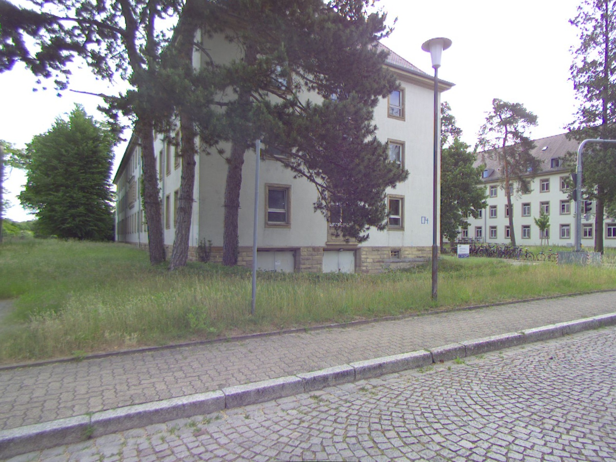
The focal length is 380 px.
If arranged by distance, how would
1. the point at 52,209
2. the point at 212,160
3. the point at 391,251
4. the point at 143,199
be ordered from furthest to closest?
1. the point at 52,209
2. the point at 391,251
3. the point at 212,160
4. the point at 143,199

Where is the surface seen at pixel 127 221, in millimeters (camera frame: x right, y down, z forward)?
(-23531, -1216, 50251)

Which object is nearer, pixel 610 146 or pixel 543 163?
pixel 610 146

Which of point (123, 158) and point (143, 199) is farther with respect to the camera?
point (123, 158)

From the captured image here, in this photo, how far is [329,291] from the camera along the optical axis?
24.4ft

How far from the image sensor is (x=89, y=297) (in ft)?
21.7

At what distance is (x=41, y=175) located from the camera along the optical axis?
1664 inches

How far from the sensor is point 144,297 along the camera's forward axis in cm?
702

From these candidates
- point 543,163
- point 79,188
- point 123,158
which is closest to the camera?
point 79,188

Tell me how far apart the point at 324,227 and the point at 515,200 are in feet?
174

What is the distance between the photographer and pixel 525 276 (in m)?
10.7

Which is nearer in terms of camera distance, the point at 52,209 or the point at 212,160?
the point at 212,160

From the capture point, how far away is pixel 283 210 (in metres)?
20.6

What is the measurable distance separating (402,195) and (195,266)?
16.6 m

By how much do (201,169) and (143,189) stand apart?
4.43m

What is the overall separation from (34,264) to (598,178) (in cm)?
3520

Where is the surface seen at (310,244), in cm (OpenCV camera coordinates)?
(14, 73, 2134)

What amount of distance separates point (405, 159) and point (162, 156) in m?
16.7

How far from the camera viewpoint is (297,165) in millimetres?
17813

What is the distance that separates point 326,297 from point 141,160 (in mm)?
9994

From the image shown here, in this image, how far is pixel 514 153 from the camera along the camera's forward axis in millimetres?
53828

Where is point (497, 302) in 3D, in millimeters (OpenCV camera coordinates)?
(4167, 1519, 8214)

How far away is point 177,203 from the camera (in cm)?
1297
